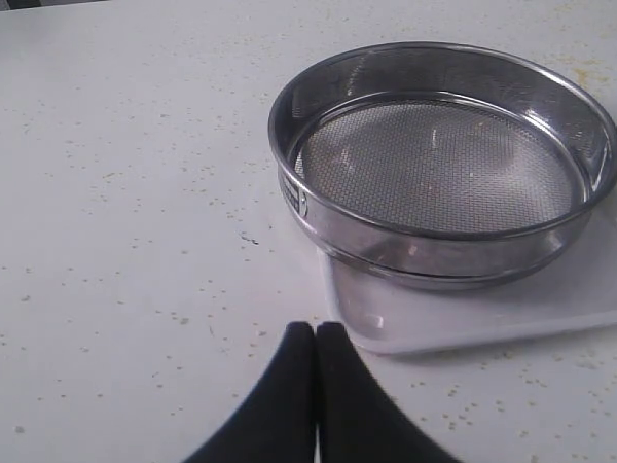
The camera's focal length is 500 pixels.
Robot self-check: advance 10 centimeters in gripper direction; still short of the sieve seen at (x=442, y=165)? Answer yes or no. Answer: yes
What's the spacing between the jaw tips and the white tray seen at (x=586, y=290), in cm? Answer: 22
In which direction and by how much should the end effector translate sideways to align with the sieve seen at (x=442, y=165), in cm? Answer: 9 right
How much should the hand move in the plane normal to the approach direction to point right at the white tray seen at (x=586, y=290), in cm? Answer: 15 right and 6 down
